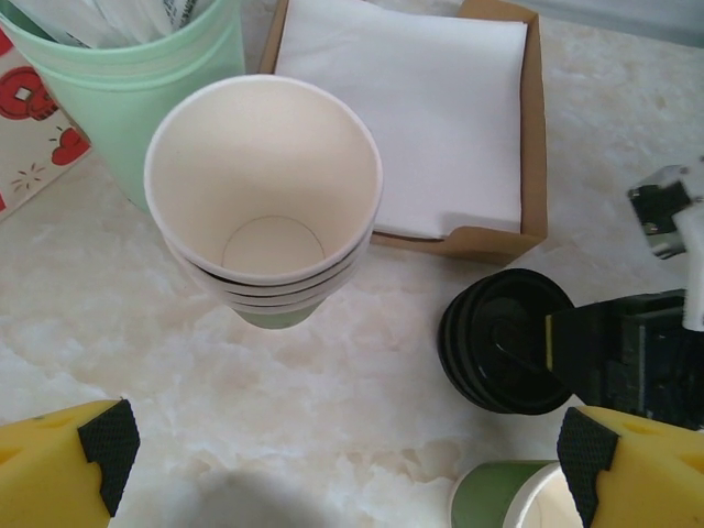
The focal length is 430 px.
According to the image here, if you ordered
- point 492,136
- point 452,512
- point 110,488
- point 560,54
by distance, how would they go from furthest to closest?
point 560,54 > point 492,136 > point 452,512 > point 110,488

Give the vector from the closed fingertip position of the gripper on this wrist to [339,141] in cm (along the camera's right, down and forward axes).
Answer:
(-0.3, -8.9, 9.5)

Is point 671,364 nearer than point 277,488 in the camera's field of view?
Yes

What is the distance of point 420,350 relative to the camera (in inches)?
12.08

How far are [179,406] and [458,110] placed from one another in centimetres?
29.6

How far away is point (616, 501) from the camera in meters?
0.077

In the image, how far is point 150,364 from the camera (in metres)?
0.280

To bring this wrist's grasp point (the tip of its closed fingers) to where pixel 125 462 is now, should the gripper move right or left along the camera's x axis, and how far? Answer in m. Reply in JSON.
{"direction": "left", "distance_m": 0.048}

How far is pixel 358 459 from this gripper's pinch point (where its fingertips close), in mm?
205

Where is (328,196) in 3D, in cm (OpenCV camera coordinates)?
(-0.9, -3.7, 22.7)

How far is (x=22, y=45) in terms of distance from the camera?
0.577ft

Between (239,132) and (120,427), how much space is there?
13.5cm

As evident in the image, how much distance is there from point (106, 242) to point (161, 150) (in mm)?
175

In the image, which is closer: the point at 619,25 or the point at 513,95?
the point at 513,95

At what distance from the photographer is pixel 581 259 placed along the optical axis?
1.142 feet

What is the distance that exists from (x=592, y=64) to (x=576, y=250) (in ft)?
0.680

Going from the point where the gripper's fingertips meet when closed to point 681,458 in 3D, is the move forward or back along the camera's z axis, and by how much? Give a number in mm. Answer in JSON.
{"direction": "back", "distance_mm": 24}

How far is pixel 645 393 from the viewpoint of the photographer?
0.188 m

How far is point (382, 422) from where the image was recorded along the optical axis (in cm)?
28.7

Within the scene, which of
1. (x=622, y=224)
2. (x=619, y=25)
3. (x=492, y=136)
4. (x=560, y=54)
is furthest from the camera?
(x=619, y=25)

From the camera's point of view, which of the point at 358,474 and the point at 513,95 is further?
the point at 513,95

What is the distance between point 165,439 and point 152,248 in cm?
12.9

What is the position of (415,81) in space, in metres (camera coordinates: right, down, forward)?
(0.056, -0.148, 0.345)

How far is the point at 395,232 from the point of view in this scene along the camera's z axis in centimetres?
30.4

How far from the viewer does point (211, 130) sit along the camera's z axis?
7.06 inches

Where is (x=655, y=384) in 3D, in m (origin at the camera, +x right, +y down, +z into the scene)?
(0.136, 0.051, 0.188)
